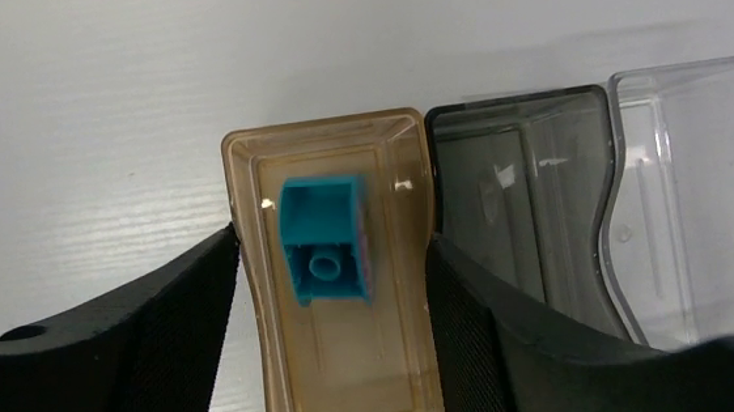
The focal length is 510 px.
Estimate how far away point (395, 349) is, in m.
0.266
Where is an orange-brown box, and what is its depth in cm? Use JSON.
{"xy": [351, 386], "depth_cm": 26.4}
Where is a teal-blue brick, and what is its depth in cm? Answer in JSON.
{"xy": [323, 238], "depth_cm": 22.0}
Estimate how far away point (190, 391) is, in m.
0.106
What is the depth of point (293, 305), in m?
0.262
